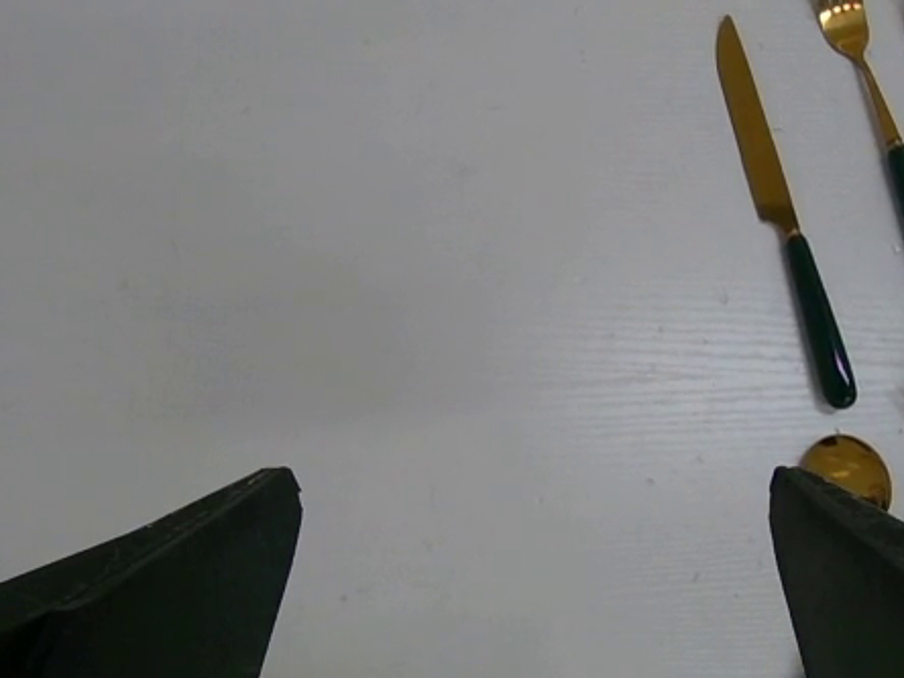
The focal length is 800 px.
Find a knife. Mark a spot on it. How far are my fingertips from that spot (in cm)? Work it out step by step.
Where the fingertips would meet: pixel (528, 485), depth ≈ 14.9 cm
Knife: pixel (764, 172), depth ≈ 37.3 cm
Forward = object depth − fingertip depth = 37.3 − 14.9 = 22.4 cm
Right of the fingertips ≈ 10.2 cm
Down from the fingertips ≈ -12.2 cm
Distance = √(forward² + right² + down²) = √(22.4² + 10.2² + (-12.2)²) = 27.5 cm
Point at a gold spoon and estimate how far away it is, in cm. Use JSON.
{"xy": [841, 459], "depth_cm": 35.5}
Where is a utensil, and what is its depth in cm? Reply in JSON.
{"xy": [841, 11], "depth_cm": 38.7}
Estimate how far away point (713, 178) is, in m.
0.373
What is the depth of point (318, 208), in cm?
35.3
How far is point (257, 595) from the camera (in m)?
0.133
